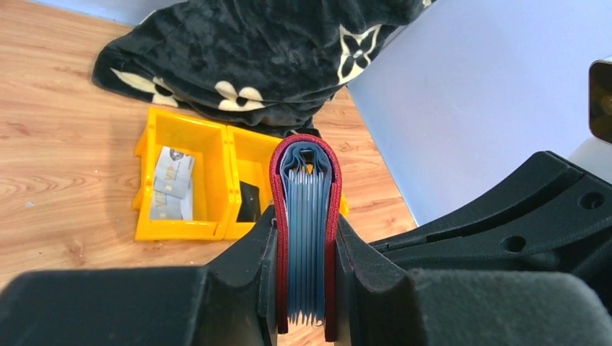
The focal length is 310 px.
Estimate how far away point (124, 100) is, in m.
0.51
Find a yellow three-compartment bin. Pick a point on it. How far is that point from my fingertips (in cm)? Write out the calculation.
Where the fingertips would meet: pixel (310, 215), depth ≈ 14.9 cm
Yellow three-compartment bin: pixel (232, 151), depth ≈ 49.5 cm
Forward = object depth - fingertip depth = 49.5 - 14.9 = 34.6 cm
Right of the fingertips ≈ -12.4 cm
Down from the fingertips ≈ -5.9 cm
Distance = √(forward² + right² + down²) = √(34.6² + (-12.4)² + (-5.9)²) = 37.2 cm
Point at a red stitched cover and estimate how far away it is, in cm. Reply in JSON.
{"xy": [298, 137], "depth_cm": 10.9}
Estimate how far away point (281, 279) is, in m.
0.09
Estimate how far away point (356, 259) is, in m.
0.09
